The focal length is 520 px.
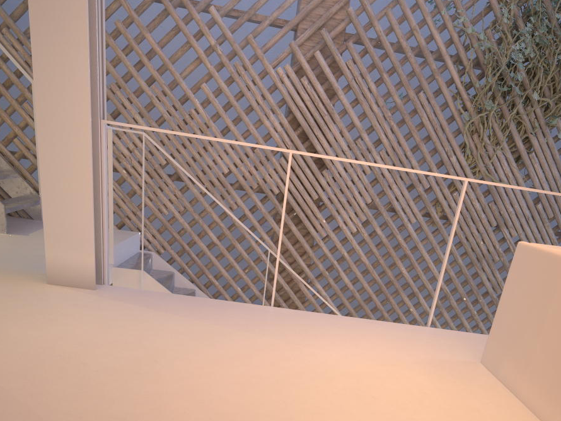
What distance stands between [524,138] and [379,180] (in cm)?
90

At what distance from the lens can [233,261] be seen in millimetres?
3151

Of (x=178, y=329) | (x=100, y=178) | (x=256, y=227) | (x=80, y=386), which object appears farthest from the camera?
(x=256, y=227)

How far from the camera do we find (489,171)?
10.8 feet

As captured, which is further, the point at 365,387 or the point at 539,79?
the point at 539,79

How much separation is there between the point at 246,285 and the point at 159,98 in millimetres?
1042

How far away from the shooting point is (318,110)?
321 centimetres

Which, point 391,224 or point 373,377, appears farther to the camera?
point 391,224

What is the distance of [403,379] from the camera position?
1253 mm

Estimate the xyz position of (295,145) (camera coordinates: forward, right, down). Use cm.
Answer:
(315, 9, -32)

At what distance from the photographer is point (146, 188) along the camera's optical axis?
10.0 feet

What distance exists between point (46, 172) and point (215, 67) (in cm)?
158

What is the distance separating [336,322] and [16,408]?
1074 millimetres

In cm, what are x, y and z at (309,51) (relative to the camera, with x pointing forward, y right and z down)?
(320, 15, -76)

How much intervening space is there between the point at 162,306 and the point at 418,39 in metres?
2.18

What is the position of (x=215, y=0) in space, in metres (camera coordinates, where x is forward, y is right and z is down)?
(4.60, -0.46, -1.38)

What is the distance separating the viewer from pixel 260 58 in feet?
10.1

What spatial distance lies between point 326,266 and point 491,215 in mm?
1726

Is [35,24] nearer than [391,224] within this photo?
Yes

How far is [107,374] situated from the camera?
105 centimetres

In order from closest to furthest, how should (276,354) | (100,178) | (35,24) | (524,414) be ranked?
(524,414)
(276,354)
(35,24)
(100,178)

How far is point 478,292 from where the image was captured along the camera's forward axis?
336 cm

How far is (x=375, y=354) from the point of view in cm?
143
